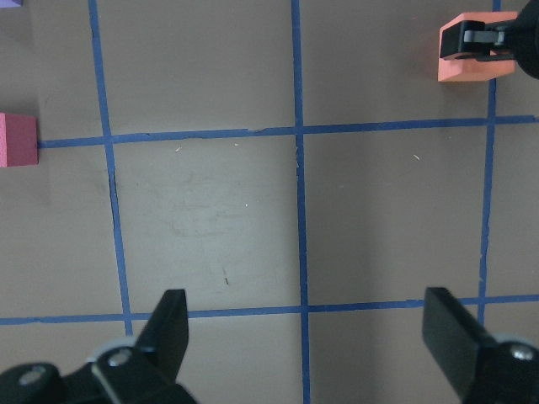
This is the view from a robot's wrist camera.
1. Figure out whether the orange block at (457, 69) lies left or right of the hand.
Right.
2. do i go right to grab the pink block at (18, 128)? Return a boolean.
False
3. Homework: in the wrist camera image, how far above or below the gripper axis is the orange block at (457, 69)? Use centimetres. Round it.
Up: 12 centimeters.
4. What vertical jog, in the gripper's own frame, puts the fingertips in line with the pink block at (18, 128)? Use centimetres. Round it.
Up: 6 centimeters.
